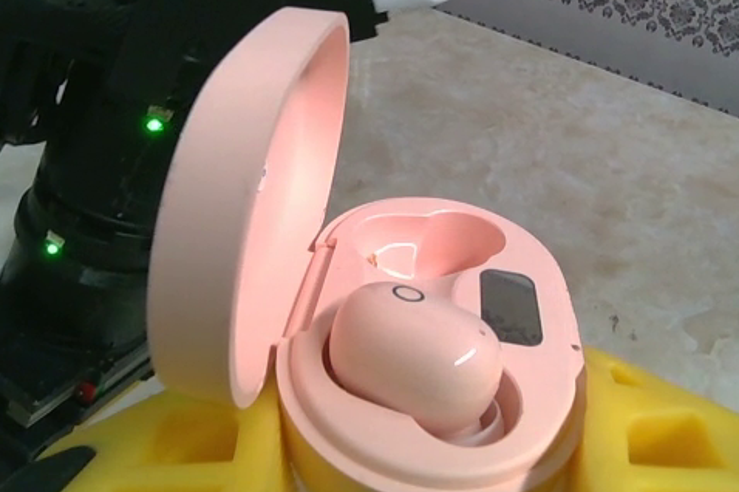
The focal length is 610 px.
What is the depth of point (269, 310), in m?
0.077
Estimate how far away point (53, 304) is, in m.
0.206
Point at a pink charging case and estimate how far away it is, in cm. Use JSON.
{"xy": [269, 105], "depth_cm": 5.8}
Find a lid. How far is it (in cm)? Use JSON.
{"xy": [241, 212], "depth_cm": 5.3}
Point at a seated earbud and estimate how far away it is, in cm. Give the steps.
Location: (413, 353)
Edges: (336, 314), (494, 395)
Size in the image = sqrt((494 - 336)^2 + (395 - 314)^2) = 178 px
True size ≈ 2.1 cm
Distance = focal length * true size / size in the image = 610 * 2.1 / 178 = 7.2 cm
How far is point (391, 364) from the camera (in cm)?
6.7
